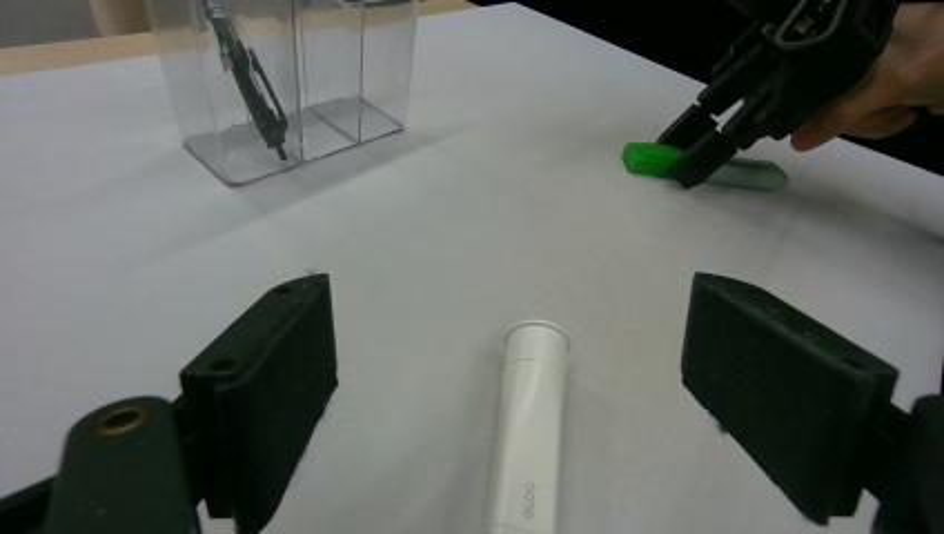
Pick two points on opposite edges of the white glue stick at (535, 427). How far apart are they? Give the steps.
True size ≈ 2.2 cm
Endpoints: (497, 425), (562, 430)
Size in pixels = √((562 - 497)² + (430 - 425)²) = 65 px
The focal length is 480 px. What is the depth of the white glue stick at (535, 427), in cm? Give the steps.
Depth = focal length × true size / size in pixels = 480 × 2.2 / 65 = 16.2 cm
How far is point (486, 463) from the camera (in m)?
0.17
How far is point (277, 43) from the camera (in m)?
0.22
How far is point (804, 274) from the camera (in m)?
0.29
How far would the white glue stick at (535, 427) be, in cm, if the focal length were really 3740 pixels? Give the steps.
Depth = focal length × true size / size in pixels = 3740 × 2.2 / 65 = 126.6 cm
